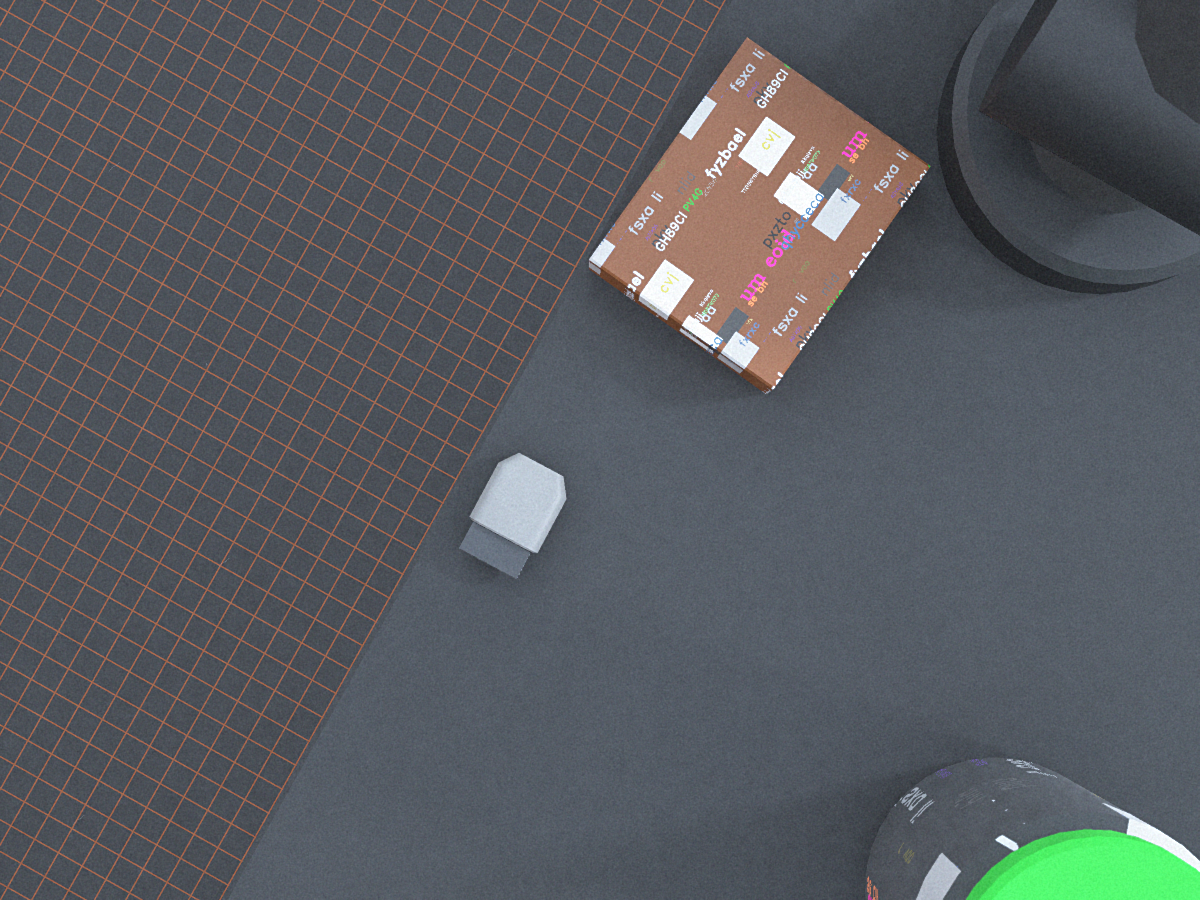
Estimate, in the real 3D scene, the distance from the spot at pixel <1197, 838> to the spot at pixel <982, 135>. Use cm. 24.1 cm
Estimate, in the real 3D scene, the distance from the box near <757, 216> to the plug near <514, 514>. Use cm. 12.4 cm
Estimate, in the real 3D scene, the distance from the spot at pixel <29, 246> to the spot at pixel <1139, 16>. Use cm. 107.5 cm
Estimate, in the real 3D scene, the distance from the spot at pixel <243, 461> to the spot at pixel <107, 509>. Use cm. 10.5 cm
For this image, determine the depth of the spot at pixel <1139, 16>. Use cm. 49.2 cm
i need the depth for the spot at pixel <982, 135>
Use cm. 60.3 cm
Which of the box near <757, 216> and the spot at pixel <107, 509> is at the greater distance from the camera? the spot at pixel <107, 509>
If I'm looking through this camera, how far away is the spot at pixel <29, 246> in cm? 140.9 cm
